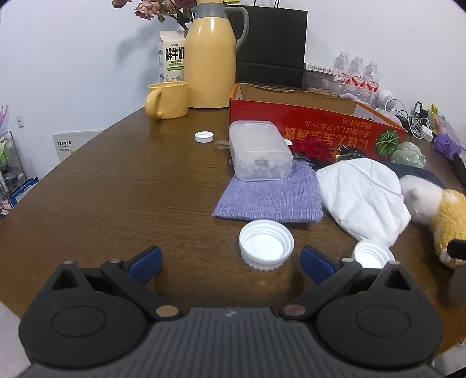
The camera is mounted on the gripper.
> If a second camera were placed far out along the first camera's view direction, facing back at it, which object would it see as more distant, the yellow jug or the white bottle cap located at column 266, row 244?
the white bottle cap
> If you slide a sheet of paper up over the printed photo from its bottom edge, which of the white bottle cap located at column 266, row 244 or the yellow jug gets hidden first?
the white bottle cap
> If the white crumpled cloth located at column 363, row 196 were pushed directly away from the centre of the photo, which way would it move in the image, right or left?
right
